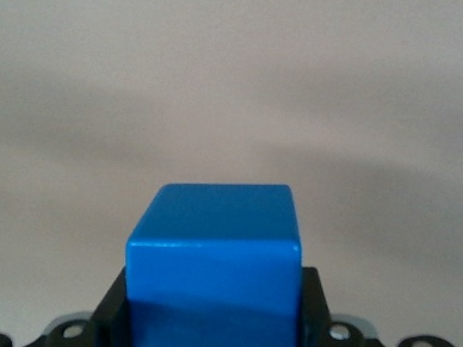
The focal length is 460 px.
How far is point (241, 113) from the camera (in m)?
0.322
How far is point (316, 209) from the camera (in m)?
0.339
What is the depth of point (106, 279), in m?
0.367
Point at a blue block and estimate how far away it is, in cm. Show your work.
Position in the image: (211, 248)
Endpoints: (127, 288), (300, 288)
Apparent size = 300 − 127 = 173 px
Real size ≈ 4.8 cm
Distance = focal length × real size / apparent size = 460 × 4.8 / 173 = 12.8 cm
